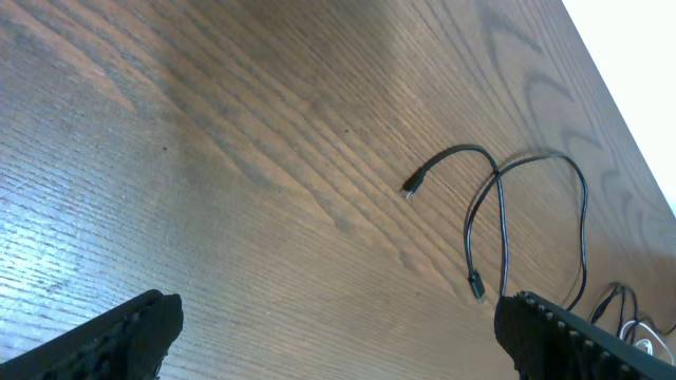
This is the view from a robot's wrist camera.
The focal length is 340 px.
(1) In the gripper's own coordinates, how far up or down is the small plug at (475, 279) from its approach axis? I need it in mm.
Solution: Down 187 mm.
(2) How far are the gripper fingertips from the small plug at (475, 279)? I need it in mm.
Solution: ~335 mm.
